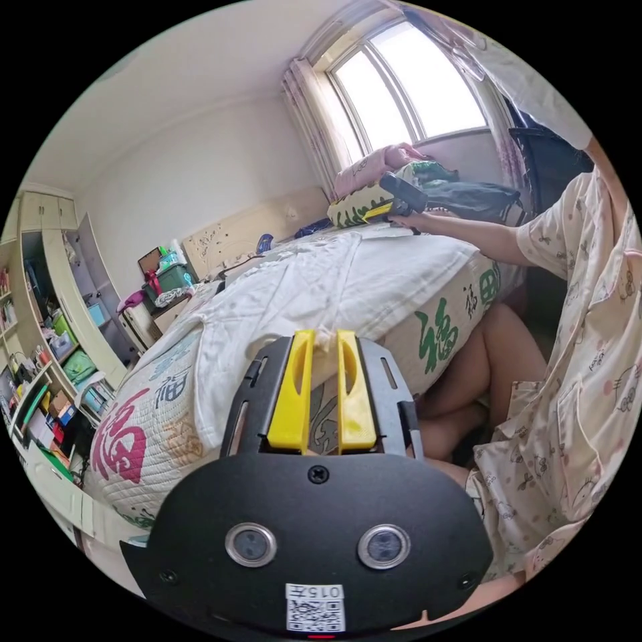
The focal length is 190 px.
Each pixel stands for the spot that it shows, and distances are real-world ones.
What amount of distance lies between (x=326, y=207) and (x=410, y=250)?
3182 millimetres

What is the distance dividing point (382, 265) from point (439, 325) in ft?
0.568

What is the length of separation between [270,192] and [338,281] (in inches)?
122.71

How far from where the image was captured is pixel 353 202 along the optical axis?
59.95 inches

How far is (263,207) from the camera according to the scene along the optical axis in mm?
2552

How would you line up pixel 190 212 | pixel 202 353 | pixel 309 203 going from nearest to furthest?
pixel 202 353 → pixel 190 212 → pixel 309 203

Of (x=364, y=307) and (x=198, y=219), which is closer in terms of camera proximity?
(x=364, y=307)

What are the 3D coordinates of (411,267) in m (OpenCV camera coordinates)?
(0.168, -0.115, 0.329)

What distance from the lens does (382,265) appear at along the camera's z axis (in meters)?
0.385

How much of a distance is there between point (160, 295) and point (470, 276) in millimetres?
2951

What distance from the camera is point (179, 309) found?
187.8 centimetres

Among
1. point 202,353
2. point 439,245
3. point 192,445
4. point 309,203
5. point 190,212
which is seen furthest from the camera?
point 309,203

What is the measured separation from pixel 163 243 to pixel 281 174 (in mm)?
2178

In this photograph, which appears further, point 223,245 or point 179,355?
point 223,245

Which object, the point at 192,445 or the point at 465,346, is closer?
the point at 192,445

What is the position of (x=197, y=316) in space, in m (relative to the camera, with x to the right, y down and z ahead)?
(-0.424, -0.036, 0.547)

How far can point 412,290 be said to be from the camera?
0.290m

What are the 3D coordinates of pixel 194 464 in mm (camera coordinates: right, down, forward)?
(-207, 218, 210)

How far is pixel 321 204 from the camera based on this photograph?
9.494 ft

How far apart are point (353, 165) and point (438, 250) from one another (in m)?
1.786

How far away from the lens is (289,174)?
2.499 metres

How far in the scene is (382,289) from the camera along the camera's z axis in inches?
11.67

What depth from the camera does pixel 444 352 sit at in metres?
0.356
